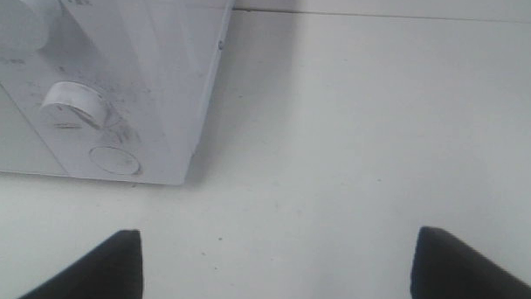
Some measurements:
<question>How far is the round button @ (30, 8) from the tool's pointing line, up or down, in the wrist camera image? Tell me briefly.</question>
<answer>That's 60 mm up, gripper frame.</answer>
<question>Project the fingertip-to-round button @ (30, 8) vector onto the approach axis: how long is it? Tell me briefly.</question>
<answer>105 mm forward.</answer>
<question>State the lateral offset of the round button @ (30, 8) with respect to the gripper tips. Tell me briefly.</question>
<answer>About 107 mm left, I think.</answer>
